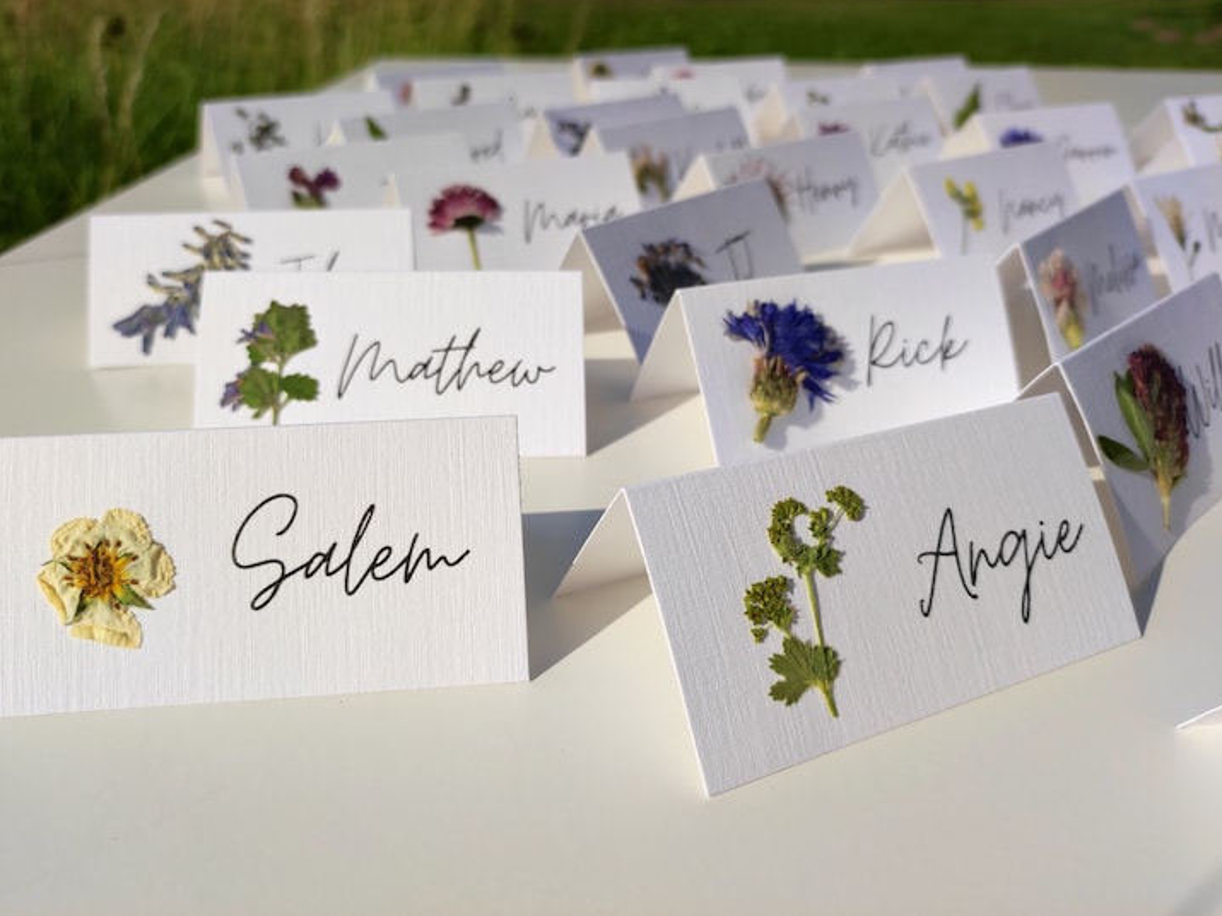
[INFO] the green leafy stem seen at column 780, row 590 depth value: 16.4 in
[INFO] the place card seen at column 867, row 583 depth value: 16.7 in
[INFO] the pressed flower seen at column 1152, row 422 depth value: 19.3 in
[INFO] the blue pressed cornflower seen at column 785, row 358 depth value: 20.2 in
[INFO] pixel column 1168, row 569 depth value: 19.0 in
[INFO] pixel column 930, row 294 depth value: 21.4 in
